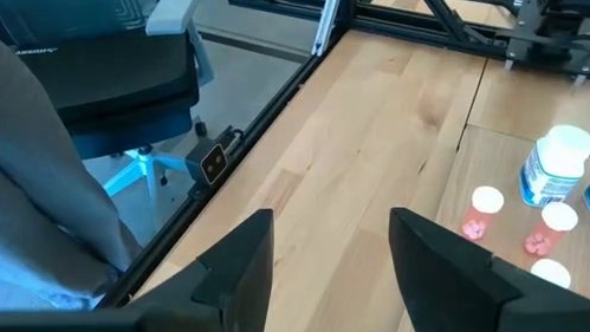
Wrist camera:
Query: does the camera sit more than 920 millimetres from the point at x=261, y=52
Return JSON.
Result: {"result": true}
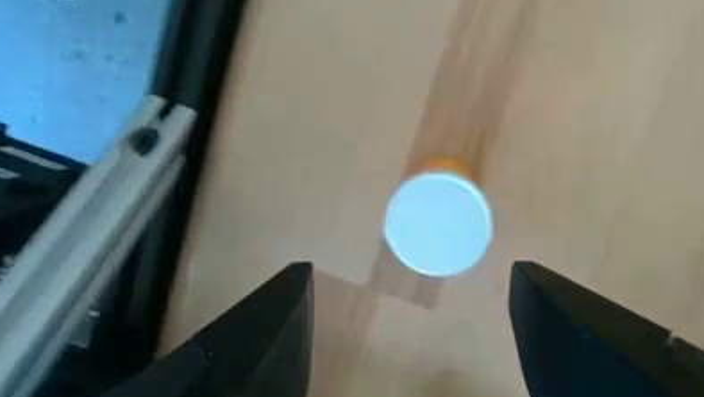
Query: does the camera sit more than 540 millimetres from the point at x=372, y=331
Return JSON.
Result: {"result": false}
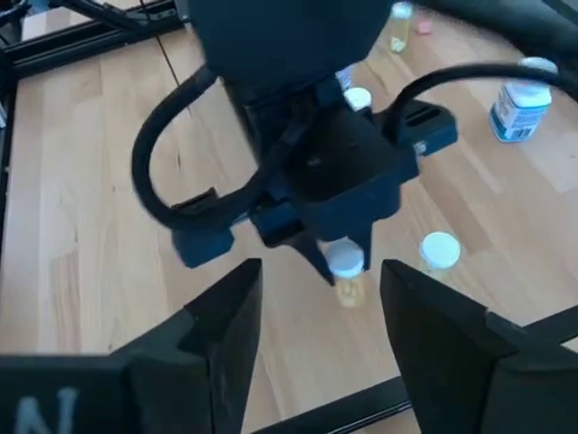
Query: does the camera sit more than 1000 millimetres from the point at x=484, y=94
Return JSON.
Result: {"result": false}
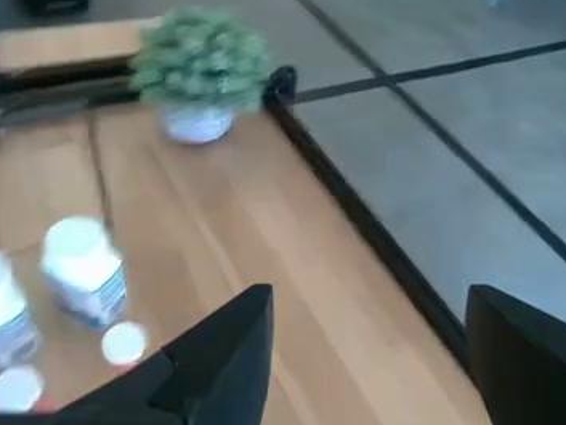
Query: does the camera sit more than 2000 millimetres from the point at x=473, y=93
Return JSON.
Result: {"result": true}
